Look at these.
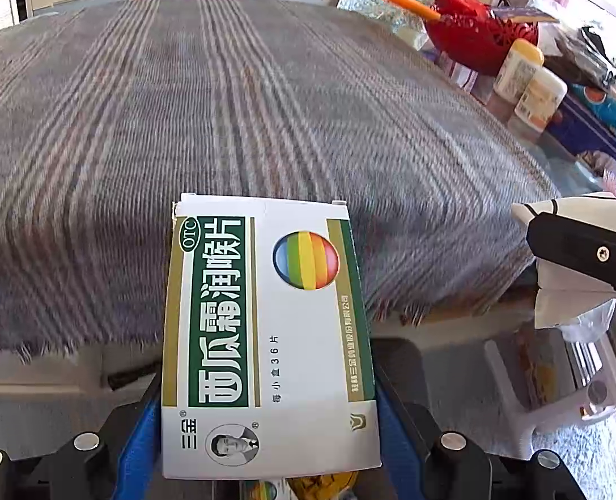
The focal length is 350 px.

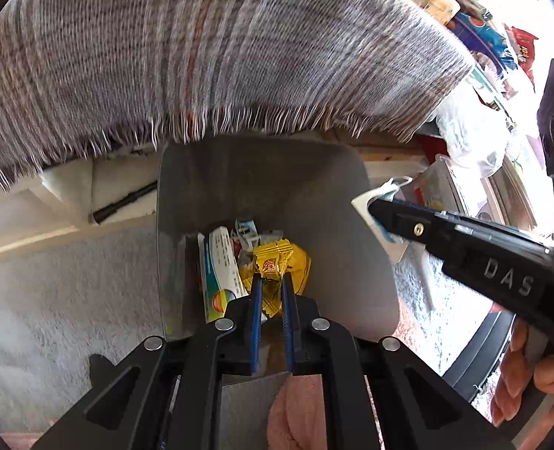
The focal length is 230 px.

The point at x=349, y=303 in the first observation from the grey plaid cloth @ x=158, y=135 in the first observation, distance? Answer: Approximately 14.5 cm
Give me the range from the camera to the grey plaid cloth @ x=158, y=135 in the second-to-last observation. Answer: Approximately 17.8 cm
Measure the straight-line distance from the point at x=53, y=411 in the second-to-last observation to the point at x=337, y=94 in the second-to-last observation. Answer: Approximately 51.0 cm
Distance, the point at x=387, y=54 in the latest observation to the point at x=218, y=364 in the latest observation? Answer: Approximately 21.1 cm
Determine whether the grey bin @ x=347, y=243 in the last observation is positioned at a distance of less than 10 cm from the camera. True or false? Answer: False
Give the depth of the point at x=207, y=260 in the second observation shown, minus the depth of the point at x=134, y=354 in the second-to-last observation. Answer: -12.7 cm
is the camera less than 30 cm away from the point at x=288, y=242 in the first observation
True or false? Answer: True
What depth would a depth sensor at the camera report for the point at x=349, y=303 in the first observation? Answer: Approximately 11.0 cm
